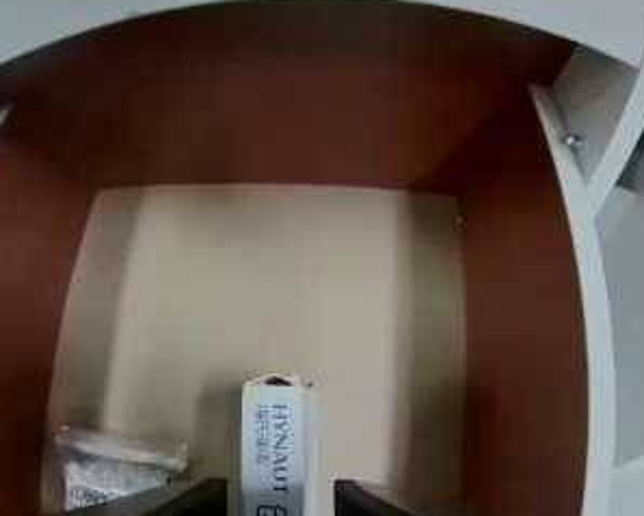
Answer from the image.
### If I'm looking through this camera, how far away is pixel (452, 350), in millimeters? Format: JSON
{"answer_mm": 196}

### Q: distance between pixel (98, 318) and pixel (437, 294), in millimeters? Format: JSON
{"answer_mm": 228}

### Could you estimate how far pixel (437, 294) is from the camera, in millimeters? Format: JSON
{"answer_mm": 209}

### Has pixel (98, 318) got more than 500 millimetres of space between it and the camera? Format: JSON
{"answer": false}

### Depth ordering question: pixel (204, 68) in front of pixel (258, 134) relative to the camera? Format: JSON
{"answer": true}

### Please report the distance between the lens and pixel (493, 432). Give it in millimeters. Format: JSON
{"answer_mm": 144}

